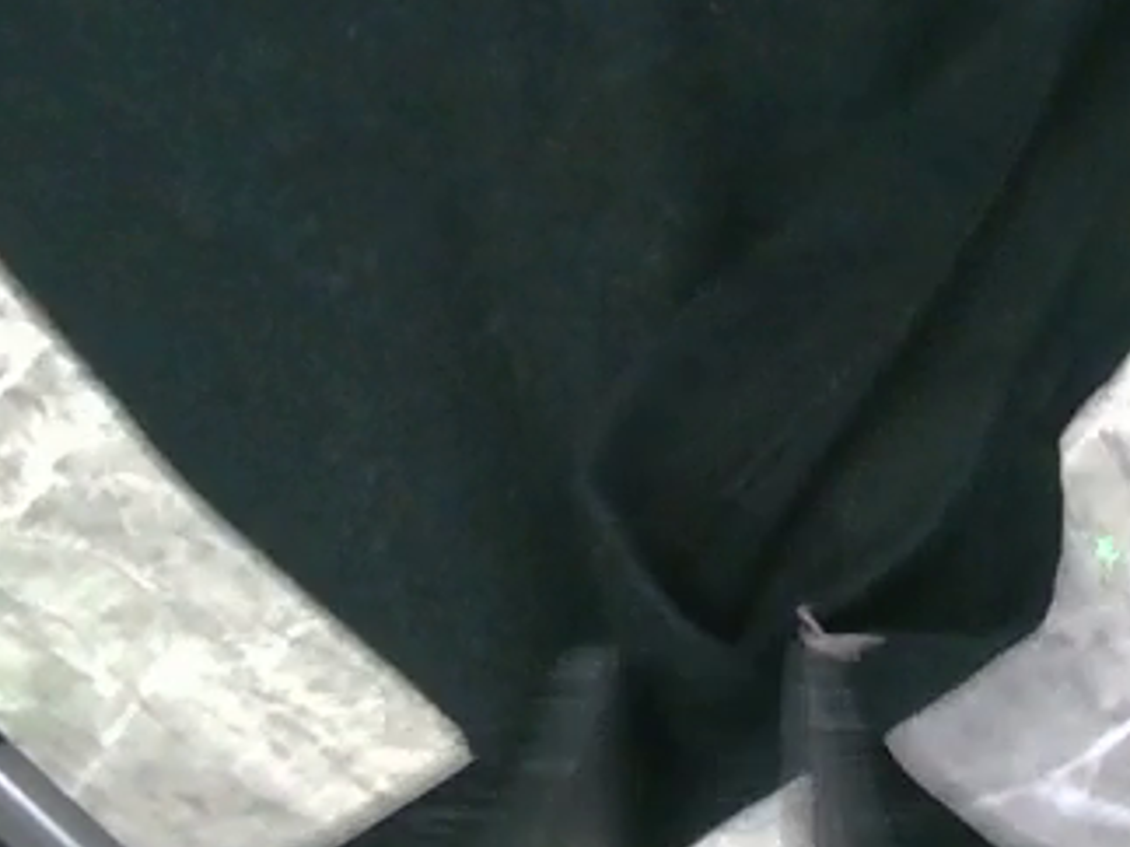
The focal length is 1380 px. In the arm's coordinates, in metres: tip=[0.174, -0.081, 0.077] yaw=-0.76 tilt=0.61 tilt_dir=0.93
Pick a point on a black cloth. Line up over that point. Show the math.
Black cloth: pixel (606, 145)
Where the gripper would land: (751, 526)
Error right in the picture ≈ -0.021 m
Error up in the picture ≈ 0.057 m
Picture right, in the arm's axes = (cos(yaw), sin(yaw)) = (cos(-0.76), sin(-0.76)) = (0.725, -0.689)
Picture up, in the arm's axes = (-sin(yaw), cos(yaw)) = (0.689, 0.725)
Move = error right * picture right + error up * picture up = -0.021 * (0.725, -0.689) + 0.057 * (0.689, 0.725) = (0.024, 0.056) m
Goal = tip + move = (0.174, -0.081) + (0.024, 0.056) = (0.198, -0.025) m
Length of the move = sqrt(0.024^2 + 0.056^2) = 0.061 m
Lined up already (within 0.02 m)? 0.061 >= 0.02, so no
